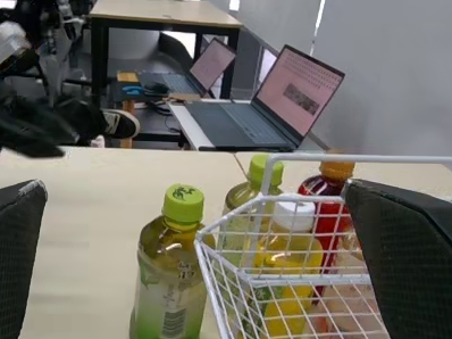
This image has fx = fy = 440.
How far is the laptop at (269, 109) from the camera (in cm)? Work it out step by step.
Actual size ≈ 33.4 cm
Opposite edges: (212, 143), (337, 70)
Size in pixels = √((337 - 212)² + (143 - 70)²) = 145 px
Distance from the camera = focal length × actual size / size in pixels = 440 × 33.4 / 145 = 101.4 cm
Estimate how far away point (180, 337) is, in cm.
35.5
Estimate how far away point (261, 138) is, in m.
1.079
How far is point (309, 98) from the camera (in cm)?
106.6
